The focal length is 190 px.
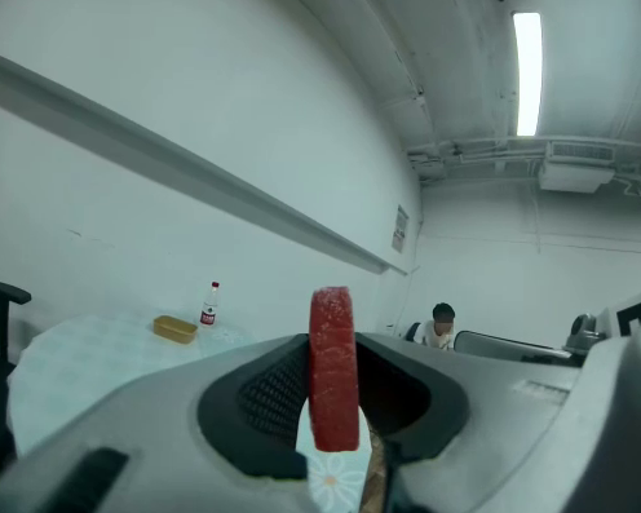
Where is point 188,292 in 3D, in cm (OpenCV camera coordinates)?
(-68.8, 19.7, 90.2)

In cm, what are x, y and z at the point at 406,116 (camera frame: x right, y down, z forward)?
(99.9, -159.9, 182.6)

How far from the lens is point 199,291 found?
0.95 meters

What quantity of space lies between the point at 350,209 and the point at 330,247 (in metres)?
0.36

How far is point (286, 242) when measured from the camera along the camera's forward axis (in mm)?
1329

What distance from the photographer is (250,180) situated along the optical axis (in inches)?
36.29

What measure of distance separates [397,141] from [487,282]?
2180 millimetres

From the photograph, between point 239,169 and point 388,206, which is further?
point 388,206

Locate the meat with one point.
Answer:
(332, 366)

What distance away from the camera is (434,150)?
6.942 ft

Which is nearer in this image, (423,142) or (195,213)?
(195,213)

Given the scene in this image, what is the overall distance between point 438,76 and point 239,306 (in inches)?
102.08

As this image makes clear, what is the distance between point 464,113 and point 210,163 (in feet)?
8.21

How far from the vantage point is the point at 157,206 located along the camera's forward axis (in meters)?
0.74

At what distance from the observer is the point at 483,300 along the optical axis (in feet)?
6.82

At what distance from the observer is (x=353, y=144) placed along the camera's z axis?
1.49 meters

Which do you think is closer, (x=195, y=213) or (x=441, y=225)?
(x=195, y=213)

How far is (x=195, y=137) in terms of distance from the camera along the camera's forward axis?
69.1 cm
